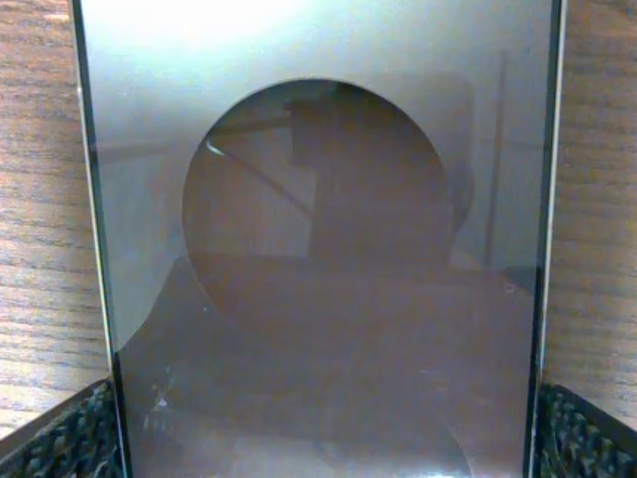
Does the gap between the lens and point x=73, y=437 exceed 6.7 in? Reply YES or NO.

NO

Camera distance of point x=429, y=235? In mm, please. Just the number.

80

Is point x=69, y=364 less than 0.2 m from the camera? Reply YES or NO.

YES

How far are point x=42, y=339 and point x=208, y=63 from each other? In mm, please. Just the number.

65

